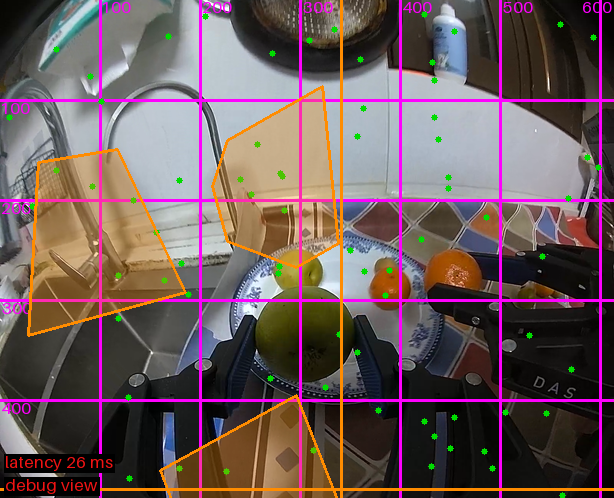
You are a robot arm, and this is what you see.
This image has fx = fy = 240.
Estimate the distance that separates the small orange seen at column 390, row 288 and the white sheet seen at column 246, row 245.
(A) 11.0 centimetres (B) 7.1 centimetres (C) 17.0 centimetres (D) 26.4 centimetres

C

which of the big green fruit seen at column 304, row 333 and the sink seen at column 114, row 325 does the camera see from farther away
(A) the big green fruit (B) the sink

B

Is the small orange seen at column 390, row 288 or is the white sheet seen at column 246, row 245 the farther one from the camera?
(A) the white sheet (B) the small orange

A

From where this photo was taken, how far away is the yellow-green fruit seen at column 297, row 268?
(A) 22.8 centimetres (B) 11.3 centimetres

A

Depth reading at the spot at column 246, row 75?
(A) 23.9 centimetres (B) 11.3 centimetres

A

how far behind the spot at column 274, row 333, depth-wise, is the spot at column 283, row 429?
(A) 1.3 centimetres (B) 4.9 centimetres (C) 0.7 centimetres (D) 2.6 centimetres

B

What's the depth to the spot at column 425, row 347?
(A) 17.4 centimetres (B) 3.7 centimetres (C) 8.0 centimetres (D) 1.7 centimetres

A

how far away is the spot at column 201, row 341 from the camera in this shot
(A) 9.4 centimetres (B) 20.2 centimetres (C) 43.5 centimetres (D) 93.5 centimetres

B

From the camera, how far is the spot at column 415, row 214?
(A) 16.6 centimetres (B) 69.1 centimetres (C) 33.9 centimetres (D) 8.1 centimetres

C

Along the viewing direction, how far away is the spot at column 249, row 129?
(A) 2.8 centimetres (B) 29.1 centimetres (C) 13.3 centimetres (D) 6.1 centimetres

B

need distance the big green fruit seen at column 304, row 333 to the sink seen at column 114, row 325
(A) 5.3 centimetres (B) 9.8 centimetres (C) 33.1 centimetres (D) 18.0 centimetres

C

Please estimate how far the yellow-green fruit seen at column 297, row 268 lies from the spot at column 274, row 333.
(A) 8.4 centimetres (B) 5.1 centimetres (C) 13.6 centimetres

C

